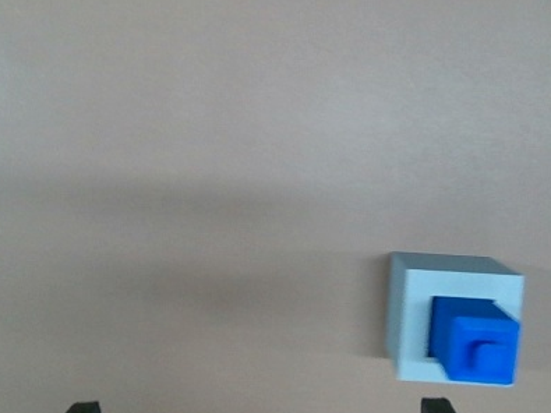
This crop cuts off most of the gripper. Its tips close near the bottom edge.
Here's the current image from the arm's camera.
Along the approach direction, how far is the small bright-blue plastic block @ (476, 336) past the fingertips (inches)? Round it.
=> Depth-wise, along the approach, the small bright-blue plastic block @ (476, 336) lies in front of the fingers by 8 in.
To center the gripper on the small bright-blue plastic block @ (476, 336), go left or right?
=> The small bright-blue plastic block @ (476, 336) lies to the gripper's right.
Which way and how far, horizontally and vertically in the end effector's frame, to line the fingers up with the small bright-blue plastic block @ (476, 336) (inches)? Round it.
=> The alignment correction needed for the small bright-blue plastic block @ (476, 336) in gripper coordinates is 5 in right and 2 in down.
